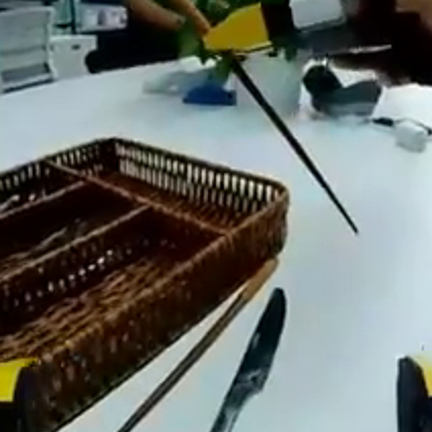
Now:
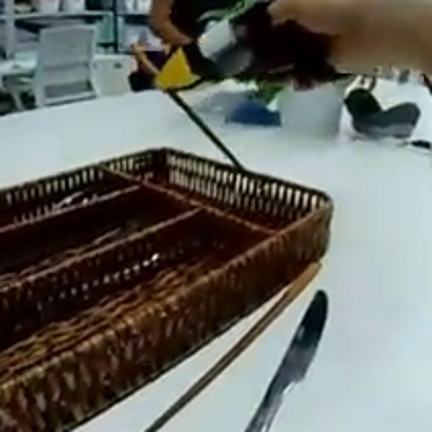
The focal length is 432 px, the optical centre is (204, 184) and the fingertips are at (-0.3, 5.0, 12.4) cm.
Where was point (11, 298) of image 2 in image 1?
out of view
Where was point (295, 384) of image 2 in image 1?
[251, 397]
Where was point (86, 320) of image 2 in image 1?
[32, 334]
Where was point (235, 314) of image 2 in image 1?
[185, 322]
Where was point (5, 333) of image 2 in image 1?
out of view
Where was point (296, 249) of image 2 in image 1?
[250, 248]
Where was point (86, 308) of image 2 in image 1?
[32, 320]
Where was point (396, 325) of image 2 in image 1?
[357, 323]
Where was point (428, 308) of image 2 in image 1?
[390, 301]
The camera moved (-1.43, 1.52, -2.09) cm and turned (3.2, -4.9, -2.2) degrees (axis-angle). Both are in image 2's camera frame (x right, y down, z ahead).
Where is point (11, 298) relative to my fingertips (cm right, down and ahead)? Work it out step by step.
In image 1: out of view, so can't triangulate
Depth ≈ 25.1 cm
Right of the camera ≈ -12.5 cm
Down from the camera ≈ 7.4 cm
Offset = (right, down, depth) - fingertips = (-12.5, 7.4, 25.1) - (-0.3, 5.0, 12.4) = (-12.2, 2.4, 12.7) cm
Between the fingers? no
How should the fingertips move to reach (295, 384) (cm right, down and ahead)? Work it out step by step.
In image 1: (251, 397)
Lens distortion: large, but it mostly cancels out here
Without the rotation = (251, 397) rotated by (-3.2, 4.9, 2.2) degrees = (282, 433)
Parallax in y = 433 - 384 = 49 px
Pixels from centre = 433 - 184 = 249 px
Depth = (focal length * move down - pixels from centre * move ahead) / parallax = (432 * 1.52 - 249 * (-2.09)) / 49 = (656.64 - (-520.41)) / 49 = 1177.05 / 49 = 24.0 cm
Right of the camera ≈ 5.6 cm
Down from the camera ≈ 12.2 cm
Offset = (right, down, depth) - fingertips = (5.6, 12.2, 24.0) - (-0.3, 5.0, 12.4) = (5.9, 7.2, 11.6) cm
Between the fingers? no
